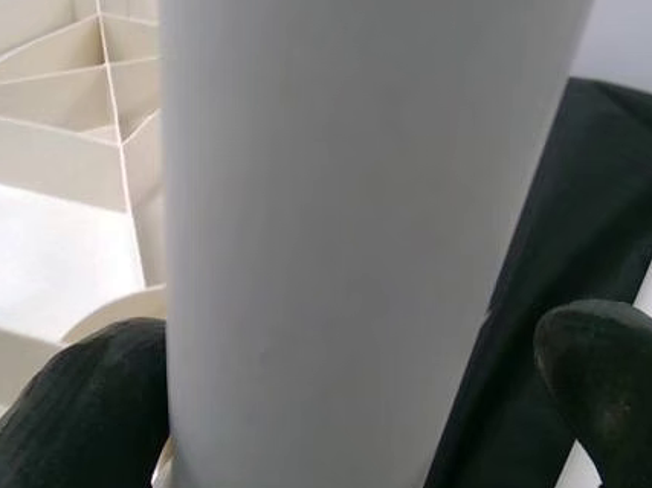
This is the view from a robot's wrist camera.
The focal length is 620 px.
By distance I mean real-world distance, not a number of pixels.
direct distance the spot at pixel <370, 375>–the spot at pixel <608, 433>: 4 centimetres
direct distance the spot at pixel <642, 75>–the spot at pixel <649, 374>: 45 centimetres
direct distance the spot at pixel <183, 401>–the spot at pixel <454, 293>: 3 centimetres
